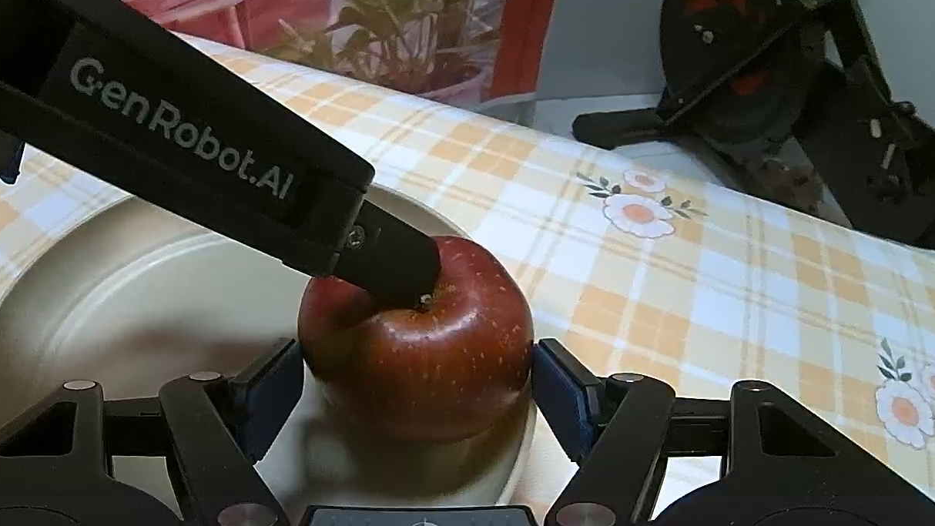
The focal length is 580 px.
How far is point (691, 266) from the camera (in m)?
0.25
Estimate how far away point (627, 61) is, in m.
1.38
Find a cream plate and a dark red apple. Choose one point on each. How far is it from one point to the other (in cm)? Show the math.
Cream plate: at (97, 293), depth ≈ 20.9 cm
Dark red apple: at (422, 363), depth ≈ 12.2 cm
Gap in the image plane ≈ 13.3 cm
Depth gap = 20.9 - 12.2 = 8.7 cm
Straight-line distance = sqrt(gap in the image plane^2 + depth gap^2) = sqrt(13.3^2 + 8.7^2) = 15.9 cm
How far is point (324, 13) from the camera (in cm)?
75.0
